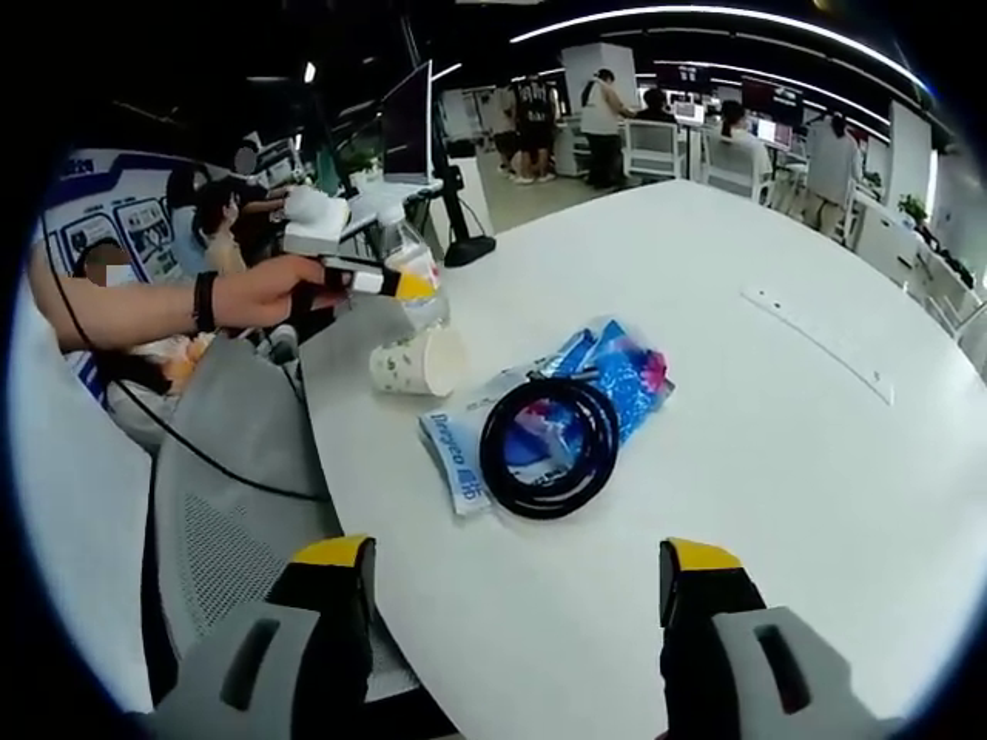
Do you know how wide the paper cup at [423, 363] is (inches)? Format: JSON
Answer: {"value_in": 2.3}
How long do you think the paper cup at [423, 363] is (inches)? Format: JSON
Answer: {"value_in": 4.1}
